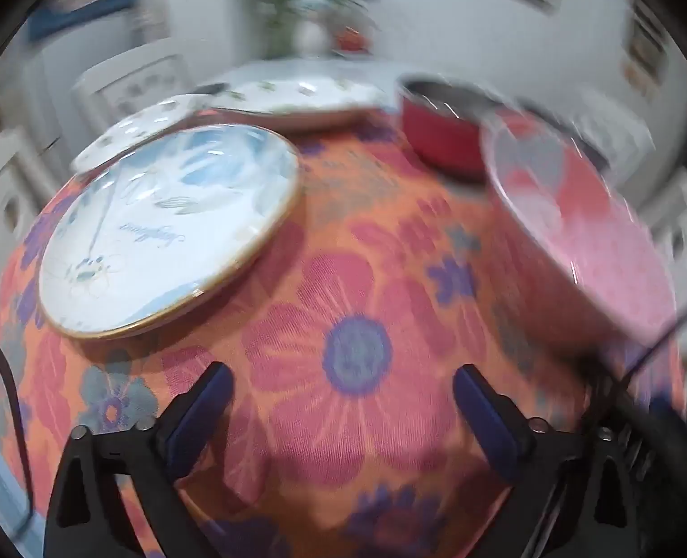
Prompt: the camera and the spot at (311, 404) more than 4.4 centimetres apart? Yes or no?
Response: yes

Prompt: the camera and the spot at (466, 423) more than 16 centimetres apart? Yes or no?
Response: no

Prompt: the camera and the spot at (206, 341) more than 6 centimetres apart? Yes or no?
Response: yes

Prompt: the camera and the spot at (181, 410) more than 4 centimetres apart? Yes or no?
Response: yes

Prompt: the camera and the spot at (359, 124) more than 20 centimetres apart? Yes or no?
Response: yes

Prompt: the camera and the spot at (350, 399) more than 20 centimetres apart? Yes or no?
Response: no

